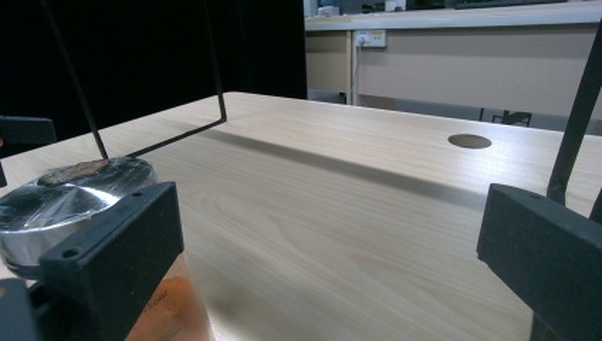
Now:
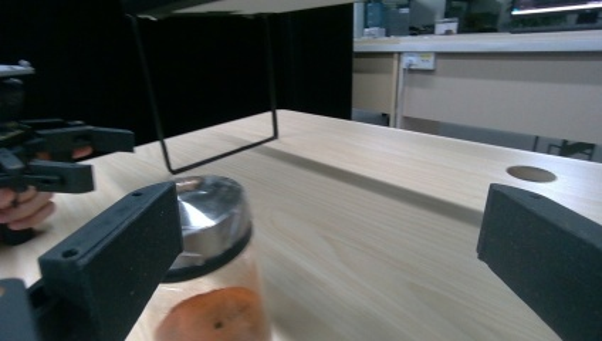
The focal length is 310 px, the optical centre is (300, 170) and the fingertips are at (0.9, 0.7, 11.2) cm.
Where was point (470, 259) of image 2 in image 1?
[413, 226]
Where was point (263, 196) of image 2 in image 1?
[208, 180]
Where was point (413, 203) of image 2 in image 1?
[360, 177]
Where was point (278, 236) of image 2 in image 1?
[223, 220]
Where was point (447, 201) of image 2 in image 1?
[395, 172]
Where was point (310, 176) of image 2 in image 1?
[262, 158]
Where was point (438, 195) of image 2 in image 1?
[387, 168]
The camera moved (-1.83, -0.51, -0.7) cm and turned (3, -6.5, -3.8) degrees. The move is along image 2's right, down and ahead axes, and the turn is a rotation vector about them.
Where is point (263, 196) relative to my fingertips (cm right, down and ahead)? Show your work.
Same point in image 1: (208, 180)
Lens distortion: small
With the camera's turn undone = (208, 180) rotated by (-3, 6.5, 3.8) degrees = (244, 191)
Parallax in x = 244 − 263 = -19 px
Pixels from centre = 244 − 300 = -56 px
Depth = (focal length × move right − pixels from centre × move ahead) / parallax = (310 × (-1.83) − (-56) × (-0.7)) / (-19) = (-567.3 − 39.2) / (-19) = -606.5 / (-19) = 31.9 cm
Right of the camera = (x − centre x) × depth / focal length = (263 − 300) × 31.9 / 310 = -3.8 cm
Down from the camera = (y − centre y) × depth / focal length = (196 − 170) × 31.9 / 310 = 2.7 cm
From the fingertips = (right, down, depth) − fingertips = (-3.8, 2.7, 31.9) − (0.9, 0.7, 11.2) = (-4.7, 2.0, 20.7) cm
Between the fingers? no
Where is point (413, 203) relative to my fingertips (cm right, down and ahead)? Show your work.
Same point in image 1: (360, 177)
Lens distortion: small, but the parallax is too slight for a reliable depth
Estimated depth ≈ 30.5 cm
Right of the camera = (x − centre x) × depth / focal length = (413 − 300) × 30.5 / 310 = 11.1 cm
Down from the camera = (y − centre y) × depth / focal length = (203 − 170) × 30.5 / 310 = 3.2 cm
From the fingertips = (right, down, depth) − fingertips = (11.1, 3.2, 30.5) − (0.9, 0.7, 11.2) = (10.2, 2.5, 19.3) cm
Between the fingers? no
